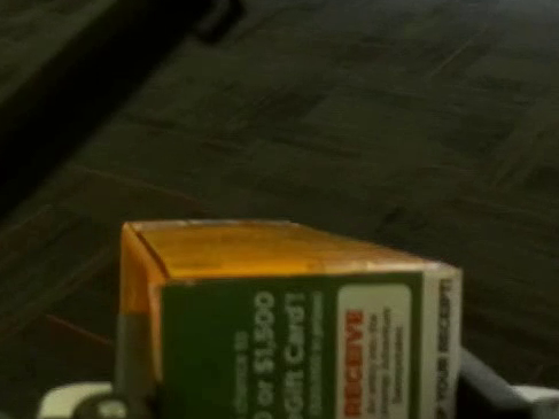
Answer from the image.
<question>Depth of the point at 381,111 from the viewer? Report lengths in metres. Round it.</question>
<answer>2.92</answer>
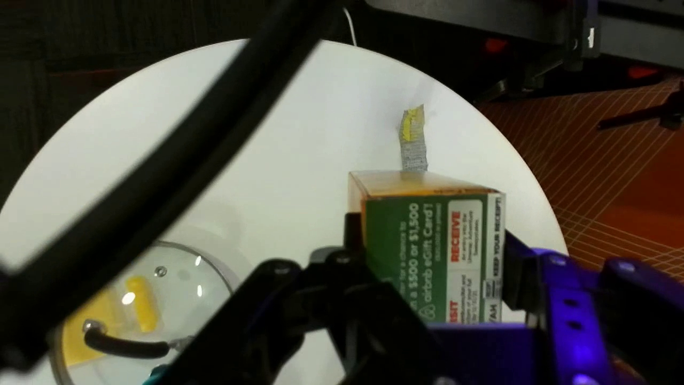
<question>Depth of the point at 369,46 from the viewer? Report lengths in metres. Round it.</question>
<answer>1.14</answer>
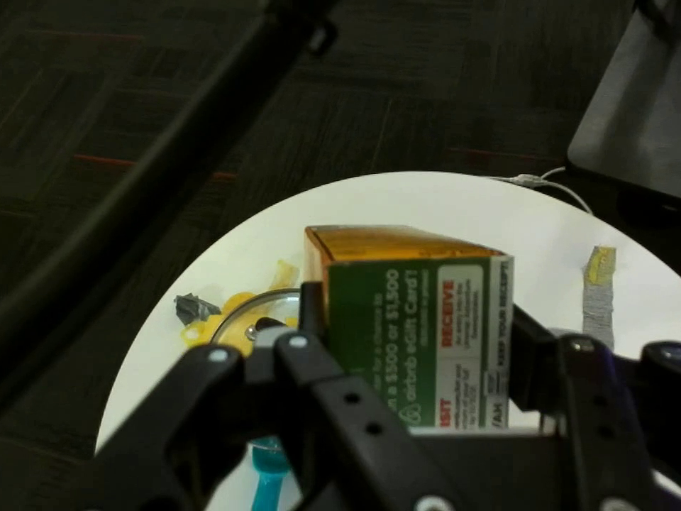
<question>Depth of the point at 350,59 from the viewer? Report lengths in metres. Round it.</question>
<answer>1.87</answer>
